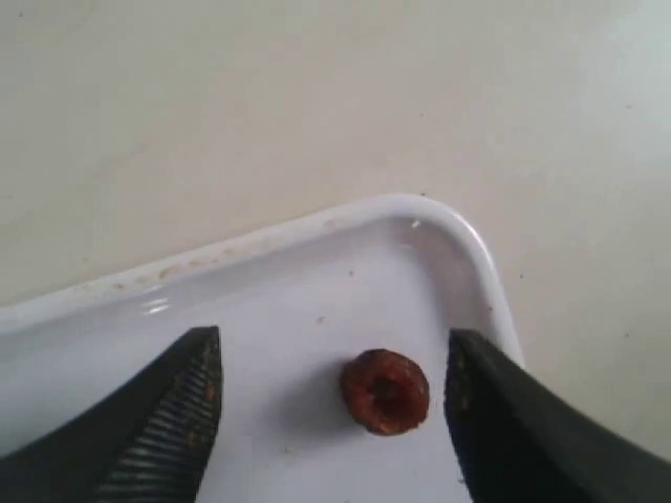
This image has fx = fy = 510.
Query: What's the 3D distance the spot at column 367, row 427 to the spot at column 111, row 401?
Result: 8.2 cm
Query: How far does the spot at column 367, row 427 lie from the point of view of this shot?
Result: 14.6 cm
Query: what is distance of the spot at column 525, row 154 to the camera
Result: 17.1 cm
Query: The spot at column 586, row 194 and the spot at column 525, row 154: distance?
Result: 2.5 cm
Query: Please report the distance between the lens and the spot at column 586, row 194.
Result: 17.4 cm
Query: Can you tell how far the spot at column 420, row 190 is from the camera?
Result: 16.5 cm
Query: Distance of the spot at column 420, row 190 relative to the spot at column 156, row 70?
Result: 8.8 cm
Query: Does the camera see the spot at column 111, row 401 at a greater distance than the spot at column 156, row 70?
Result: no
